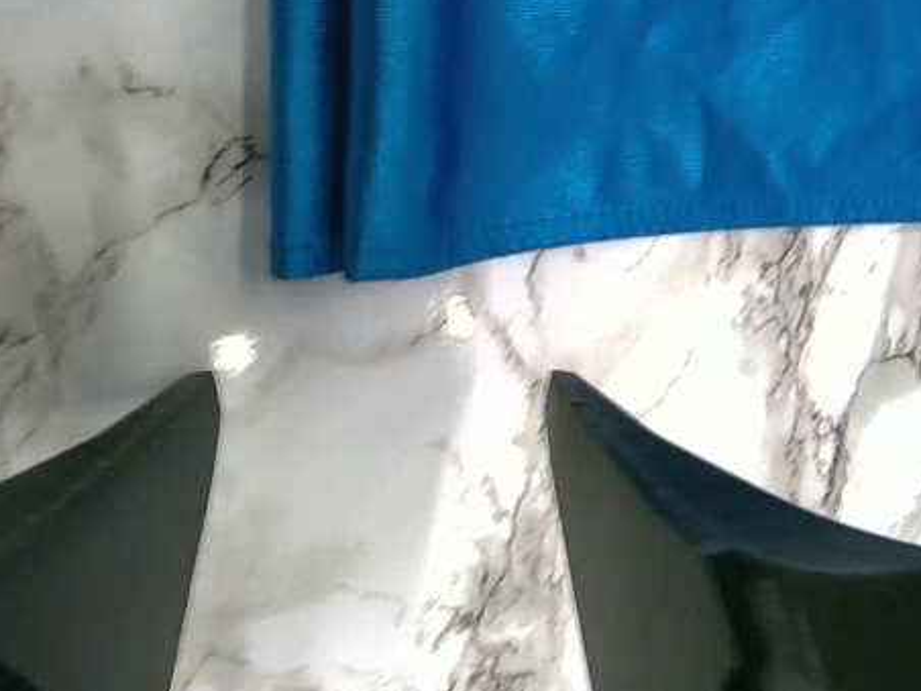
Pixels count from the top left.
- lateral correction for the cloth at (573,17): right
